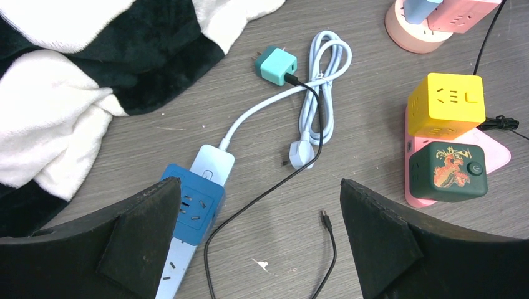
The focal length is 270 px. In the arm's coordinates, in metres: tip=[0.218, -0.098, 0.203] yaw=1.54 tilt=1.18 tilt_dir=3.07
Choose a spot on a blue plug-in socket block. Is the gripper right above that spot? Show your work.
Blue plug-in socket block: pixel (203, 192)
Where the gripper would land: (245, 211)
Offset right in the image ≈ -0.043 m
Offset up in the image ≈ 0.010 m
Image right, in the arm's axes = (cos(yaw), sin(yaw)) = (cos(1.54), sin(1.54)) = (0.031, 1.000)
Image up, in the arm's axes = (-sin(yaw), cos(yaw)) = (-1.000, 0.031)
Move = offset right × image right + offset up × image up = -0.043 × (0.031, 1.000) + 0.010 × (-1.000, 0.031) = (-0.011, -0.043) m
New position = tip + move = (0.218, -0.098) + (-0.011, -0.043) = (0.207, -0.141) m
Length of the move = √((-0.011)² + (-0.043)²) = 0.044 m
Lined up (within 0.02 m)? 0.044 ≥ 0.02, so no
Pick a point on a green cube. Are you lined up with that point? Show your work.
Green cube: pixel (446, 163)
Where the gripper would land: (245, 211)
Offset right in the image ≈ 0.207 m
Offset up in the image ≈ 0.044 m
Image right, in the arm's axes = (cos(yaw), sin(yaw)) = (cos(1.54), sin(1.54)) = (0.031, 1.000)
Image up, in the arm's axes = (-sin(yaw), cos(yaw)) = (-1.000, 0.031)
Move = offset right × image right + offset up × image up = 0.207 × (0.031, 1.000) + 0.044 × (-1.000, 0.031) = (-0.038, 0.208) m
New position = tip + move = (0.218, -0.098) + (-0.038, 0.208) = (0.180, 0.110) m
Length of the move = √((-0.038)² + 0.208²) = 0.211 m
Lined up (within 0.02 m)? 0.211 ≥ 0.02, so no
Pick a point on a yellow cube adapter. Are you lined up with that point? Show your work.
Yellow cube adapter: pixel (446, 98)
Where the gripper would land: (245, 211)
Offset right in the image ≈ 0.220 m
Offset up in the image ≈ 0.121 m
Image right, in the arm's axes = (cos(yaw), sin(yaw)) = (cos(1.54), sin(1.54)) = (0.031, 1.000)
Image up, in the arm's axes = (-sin(yaw), cos(yaw)) = (-1.000, 0.031)
Move = offset right × image right + offset up × image up = 0.220 × (0.031, 1.000) + 0.121 × (-1.000, 0.031) = (-0.114, 0.224) m
New position = tip + move = (0.218, -0.098) + (-0.114, 0.224) = (0.104, 0.126) m
Length of the move = √((-0.114)² + 0.224²) = 0.251 m
Lined up (within 0.02 m)? 0.251 ≥ 0.02, so no
